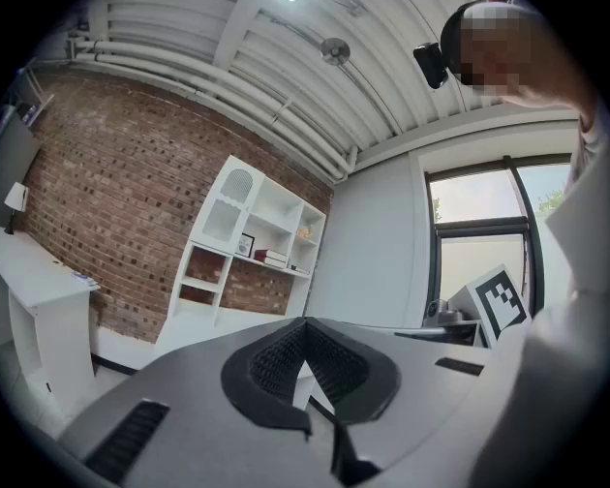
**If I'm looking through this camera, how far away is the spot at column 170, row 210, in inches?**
35.2 in.

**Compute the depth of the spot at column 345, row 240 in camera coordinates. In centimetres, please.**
156.4 cm.

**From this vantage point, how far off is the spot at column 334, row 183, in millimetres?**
1848 mm.

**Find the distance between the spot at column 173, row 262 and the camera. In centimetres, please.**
89.8 cm.

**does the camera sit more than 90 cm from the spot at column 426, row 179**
Yes.

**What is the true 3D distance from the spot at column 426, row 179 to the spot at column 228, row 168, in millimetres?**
1900 mm.

